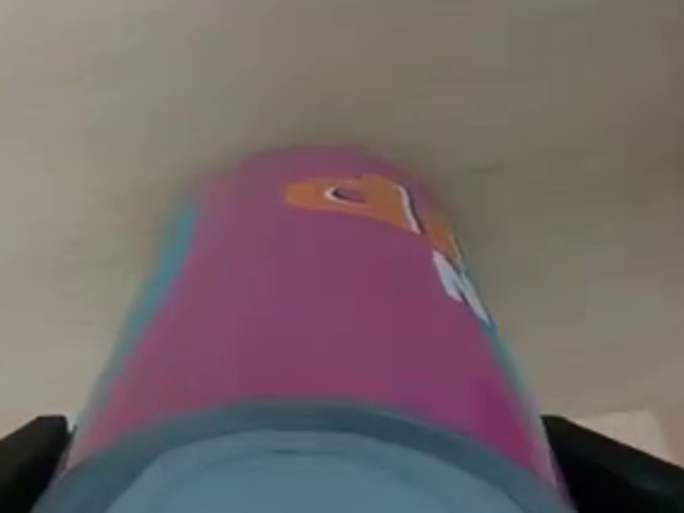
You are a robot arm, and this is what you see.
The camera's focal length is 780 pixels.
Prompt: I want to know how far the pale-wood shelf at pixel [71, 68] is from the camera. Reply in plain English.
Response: The distance between the lens and the pale-wood shelf at pixel [71, 68] is 0.154 m.

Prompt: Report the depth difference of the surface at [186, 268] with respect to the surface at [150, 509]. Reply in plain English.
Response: The surface at [186, 268] sits deeper in the scene than the surface at [150, 509], by 0.031 m.

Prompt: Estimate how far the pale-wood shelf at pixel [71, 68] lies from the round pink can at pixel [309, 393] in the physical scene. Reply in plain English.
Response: Straight-line distance, the round pink can at pixel [309, 393] to the pale-wood shelf at pixel [71, 68]: 0.114 m.

